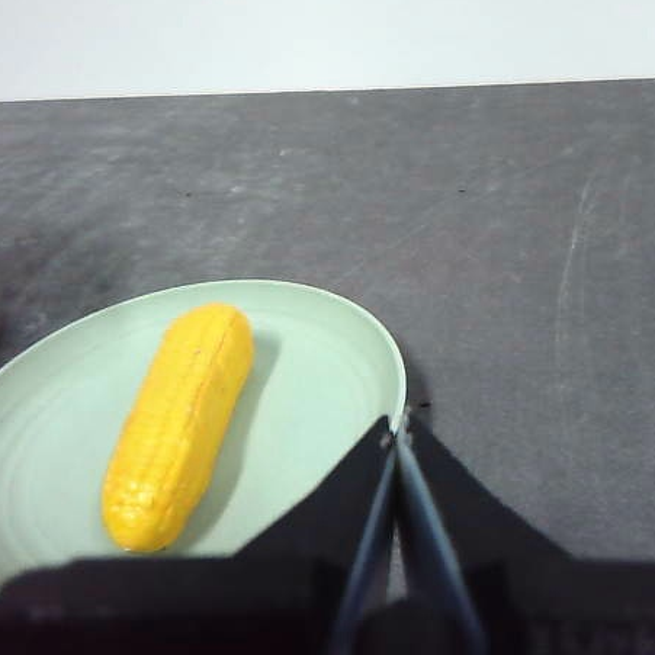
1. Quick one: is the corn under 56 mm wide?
Yes
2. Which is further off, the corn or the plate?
The plate
